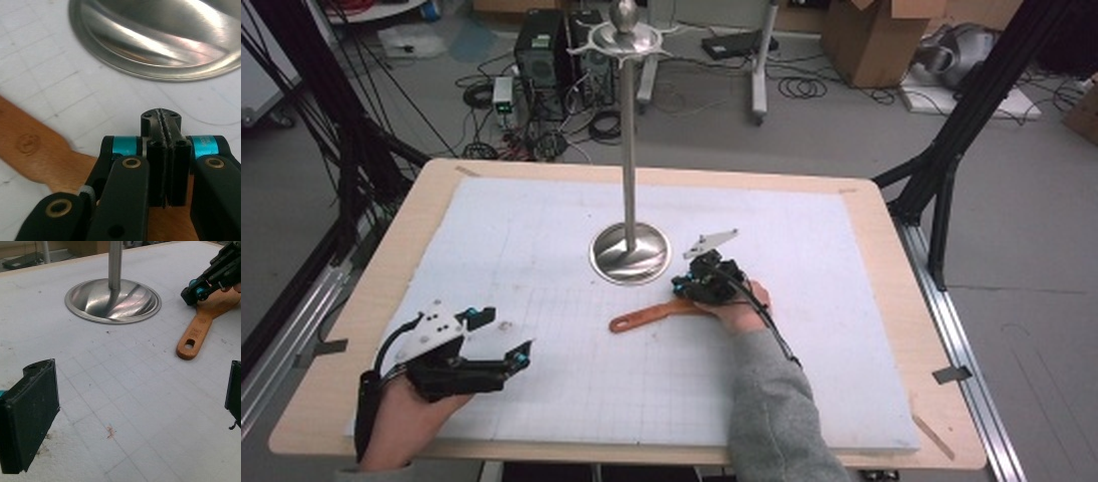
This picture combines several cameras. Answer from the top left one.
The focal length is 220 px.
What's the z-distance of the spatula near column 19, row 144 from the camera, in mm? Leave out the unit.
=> 115
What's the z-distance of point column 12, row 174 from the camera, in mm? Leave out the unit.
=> 112
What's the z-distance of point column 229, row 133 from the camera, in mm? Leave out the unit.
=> 109
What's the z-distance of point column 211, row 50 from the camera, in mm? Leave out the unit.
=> 128
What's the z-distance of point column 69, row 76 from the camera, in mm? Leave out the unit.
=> 135
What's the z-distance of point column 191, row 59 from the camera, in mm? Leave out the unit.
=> 127
